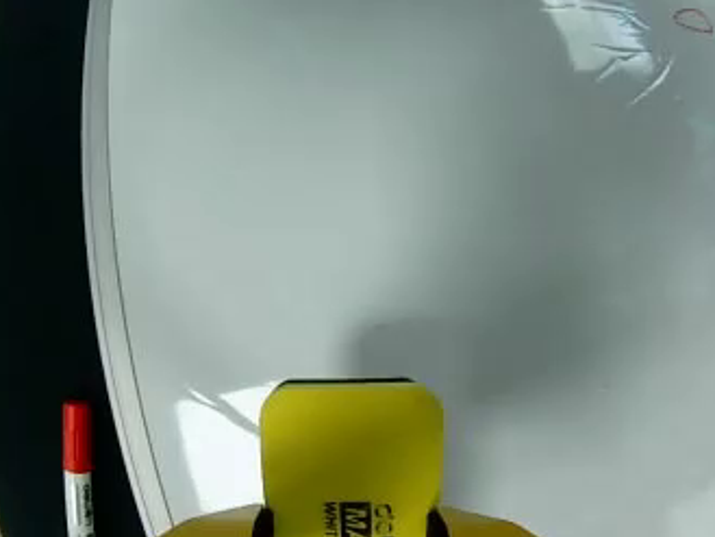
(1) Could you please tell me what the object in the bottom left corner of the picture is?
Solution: A marker pen
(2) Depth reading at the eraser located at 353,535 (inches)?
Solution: 3.9
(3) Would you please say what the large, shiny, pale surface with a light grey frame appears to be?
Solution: A whiteboard
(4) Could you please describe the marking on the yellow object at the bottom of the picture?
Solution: Printed black lettering
